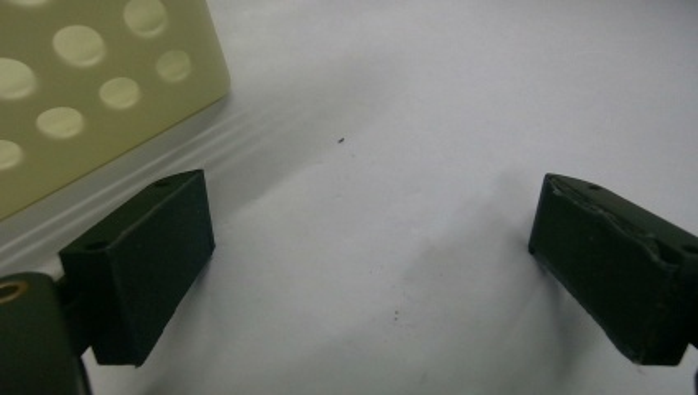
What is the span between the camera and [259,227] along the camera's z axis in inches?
3.99

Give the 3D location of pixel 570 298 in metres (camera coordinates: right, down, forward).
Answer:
(0.058, 0.027, 0.094)

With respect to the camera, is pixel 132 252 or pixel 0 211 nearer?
pixel 132 252

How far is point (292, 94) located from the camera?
0.397ft

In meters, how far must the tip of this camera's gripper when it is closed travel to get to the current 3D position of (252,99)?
0.06

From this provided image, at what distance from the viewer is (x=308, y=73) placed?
12.5 centimetres

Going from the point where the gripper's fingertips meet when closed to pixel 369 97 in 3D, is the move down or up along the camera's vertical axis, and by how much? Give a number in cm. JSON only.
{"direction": "up", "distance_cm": 3.6}

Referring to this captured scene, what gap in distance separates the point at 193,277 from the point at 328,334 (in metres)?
0.04

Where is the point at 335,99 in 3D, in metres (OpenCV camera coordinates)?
(-0.005, -0.033, 0.121)

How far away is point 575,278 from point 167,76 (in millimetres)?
112

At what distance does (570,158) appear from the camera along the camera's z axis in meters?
0.11

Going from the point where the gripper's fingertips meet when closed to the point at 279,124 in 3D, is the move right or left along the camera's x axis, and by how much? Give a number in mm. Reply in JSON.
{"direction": "left", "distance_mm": 33}

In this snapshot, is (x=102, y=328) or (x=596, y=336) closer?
(x=102, y=328)

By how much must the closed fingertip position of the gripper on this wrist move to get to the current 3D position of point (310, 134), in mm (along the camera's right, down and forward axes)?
(-22, -22, 3)

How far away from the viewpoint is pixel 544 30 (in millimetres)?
137

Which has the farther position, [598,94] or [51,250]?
[598,94]

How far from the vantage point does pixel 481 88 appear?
12.4 centimetres

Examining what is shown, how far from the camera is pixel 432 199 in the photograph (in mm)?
105

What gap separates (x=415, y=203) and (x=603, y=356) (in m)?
0.06

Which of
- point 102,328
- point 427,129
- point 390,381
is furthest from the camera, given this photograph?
point 427,129

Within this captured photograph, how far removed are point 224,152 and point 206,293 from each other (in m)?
0.04

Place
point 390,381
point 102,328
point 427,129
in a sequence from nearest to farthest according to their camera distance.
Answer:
point 102,328 → point 390,381 → point 427,129

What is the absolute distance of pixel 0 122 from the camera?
0.260 feet

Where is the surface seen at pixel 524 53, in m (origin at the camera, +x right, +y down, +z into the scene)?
(0.065, -0.053, 0.131)

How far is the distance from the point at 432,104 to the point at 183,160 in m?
0.08

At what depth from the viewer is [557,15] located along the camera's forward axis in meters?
0.14
